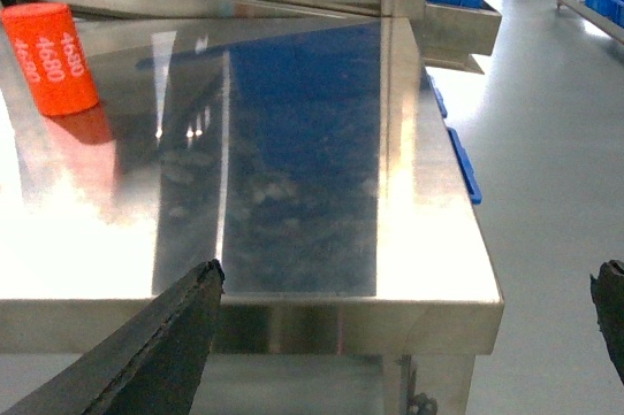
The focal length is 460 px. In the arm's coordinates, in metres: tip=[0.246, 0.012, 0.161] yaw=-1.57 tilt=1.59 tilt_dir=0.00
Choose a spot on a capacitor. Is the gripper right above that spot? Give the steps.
Capacitor: pixel (52, 59)
Where the gripper would land: below the picture
Gap right in the picture ≈ -0.261 m
Gap up in the picture ≈ 0.279 m
Picture right, in the arm's axes = (cos(yaw), sin(yaw)) = (cos(-1.57), sin(-1.57)) = (0.001, -1.000)
Picture up, in the arm's axes = (-sin(yaw), cos(yaw)) = (1.000, 0.001)
Move = gap right × picture right + gap up × picture up = -0.261 × (0.001, -1.000) + 0.279 × (1.000, 0.001) = (0.279, 0.261) m
Goal = tip + move = (0.246, 0.012) + (0.279, 0.261) = (0.525, 0.273) m
Length of the move = √(0.279² + 0.261²) = 0.382 m
Lined up (within 0.02 m)? 0.382 ≥ 0.02, so no
